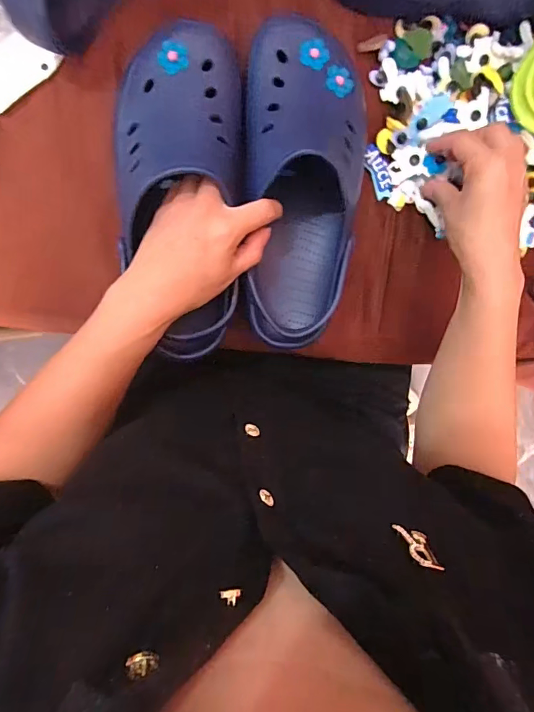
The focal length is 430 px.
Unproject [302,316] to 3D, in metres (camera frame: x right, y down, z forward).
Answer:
(0.034, -0.037, 0.404)

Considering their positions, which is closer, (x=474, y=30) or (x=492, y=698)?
(x=492, y=698)

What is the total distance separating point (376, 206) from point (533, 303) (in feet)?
0.674

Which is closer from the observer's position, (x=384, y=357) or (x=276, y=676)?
(x=276, y=676)

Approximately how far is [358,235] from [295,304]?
115 mm

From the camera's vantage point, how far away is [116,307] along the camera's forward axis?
0.340 metres

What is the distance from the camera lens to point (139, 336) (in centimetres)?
34.5

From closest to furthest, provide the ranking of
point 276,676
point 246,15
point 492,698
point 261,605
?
point 276,676 < point 261,605 < point 492,698 < point 246,15

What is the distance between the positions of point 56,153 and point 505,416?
0.494m

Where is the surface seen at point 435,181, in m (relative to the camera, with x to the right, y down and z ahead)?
(0.172, -0.178, 0.433)

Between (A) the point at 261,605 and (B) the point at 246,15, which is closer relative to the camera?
(A) the point at 261,605

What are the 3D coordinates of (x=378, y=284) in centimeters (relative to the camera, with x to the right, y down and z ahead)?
(11.9, -7.7, 45.6)

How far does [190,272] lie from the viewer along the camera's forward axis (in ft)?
1.127

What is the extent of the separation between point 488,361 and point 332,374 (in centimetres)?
16.9

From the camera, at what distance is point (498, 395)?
0.395 m

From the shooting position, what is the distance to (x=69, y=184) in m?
0.420

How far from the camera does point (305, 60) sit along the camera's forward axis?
1.206 feet

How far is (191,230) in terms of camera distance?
33.8 centimetres

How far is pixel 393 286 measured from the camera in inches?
18.02

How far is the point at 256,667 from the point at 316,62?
430mm

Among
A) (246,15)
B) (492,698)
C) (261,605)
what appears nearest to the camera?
(261,605)

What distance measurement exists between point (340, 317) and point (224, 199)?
18.1 cm

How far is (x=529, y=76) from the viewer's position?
0.399 metres
